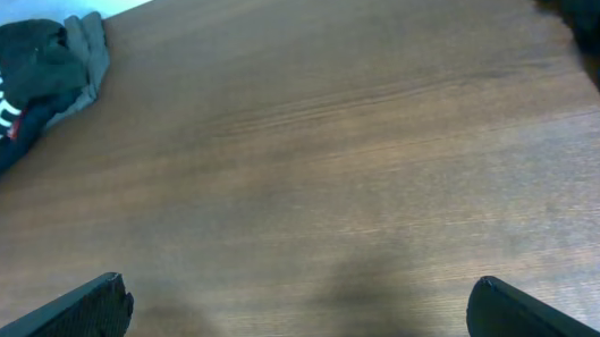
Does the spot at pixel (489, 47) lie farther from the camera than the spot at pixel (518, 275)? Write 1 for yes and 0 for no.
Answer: 1
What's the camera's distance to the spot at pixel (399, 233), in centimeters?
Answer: Looks like 43.7 cm.
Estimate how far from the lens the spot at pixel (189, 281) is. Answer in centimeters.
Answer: Close to 51.1 cm.
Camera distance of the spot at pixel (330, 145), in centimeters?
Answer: The depth is 51.7 cm.
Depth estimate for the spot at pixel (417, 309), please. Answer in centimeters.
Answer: It's 39.9 cm away.
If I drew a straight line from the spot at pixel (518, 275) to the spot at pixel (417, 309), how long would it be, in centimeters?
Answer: Somewhere around 10.8 cm.
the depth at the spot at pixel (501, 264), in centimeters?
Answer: It's about 38.8 cm away.
